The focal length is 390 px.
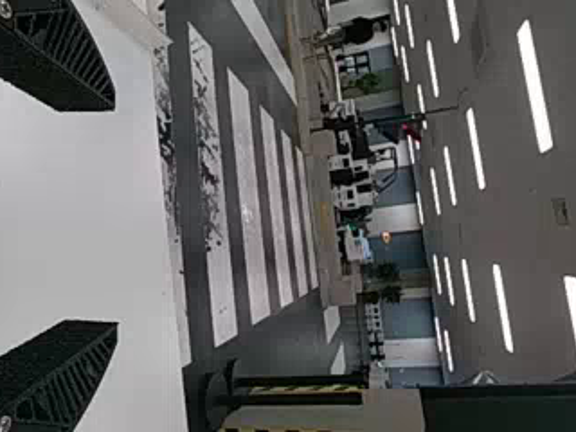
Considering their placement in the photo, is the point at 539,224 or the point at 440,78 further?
the point at 440,78

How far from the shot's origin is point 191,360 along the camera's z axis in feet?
7.138

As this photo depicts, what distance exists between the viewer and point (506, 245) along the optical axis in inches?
213.12

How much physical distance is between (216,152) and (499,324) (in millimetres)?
5486

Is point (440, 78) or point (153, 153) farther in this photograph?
point (440, 78)

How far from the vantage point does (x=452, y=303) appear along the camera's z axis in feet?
33.366

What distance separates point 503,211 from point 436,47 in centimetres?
433.3

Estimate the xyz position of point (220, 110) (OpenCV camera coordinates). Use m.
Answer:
(-0.551, -0.853, 3.126)

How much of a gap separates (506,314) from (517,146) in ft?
8.467

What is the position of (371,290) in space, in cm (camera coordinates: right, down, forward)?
(313.8, 283.7, 1510.6)

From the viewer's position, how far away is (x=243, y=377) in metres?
2.881

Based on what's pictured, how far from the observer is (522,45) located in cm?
391.6

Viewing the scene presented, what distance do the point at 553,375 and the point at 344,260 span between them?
537.8 cm

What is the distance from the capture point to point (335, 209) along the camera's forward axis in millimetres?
9781

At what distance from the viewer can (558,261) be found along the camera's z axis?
12.786 feet

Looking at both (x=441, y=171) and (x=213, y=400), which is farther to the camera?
(x=441, y=171)

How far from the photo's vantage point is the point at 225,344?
265.9 centimetres

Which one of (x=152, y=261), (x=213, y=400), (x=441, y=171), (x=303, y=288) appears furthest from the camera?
(x=441, y=171)

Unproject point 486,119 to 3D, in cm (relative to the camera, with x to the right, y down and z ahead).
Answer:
(271.0, -132.3, 551.8)

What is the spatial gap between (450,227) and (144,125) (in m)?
9.511

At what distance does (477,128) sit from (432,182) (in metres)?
5.157

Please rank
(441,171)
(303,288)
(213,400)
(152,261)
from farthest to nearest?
1. (441,171)
2. (303,288)
3. (213,400)
4. (152,261)

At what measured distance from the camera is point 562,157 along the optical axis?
11.588 feet
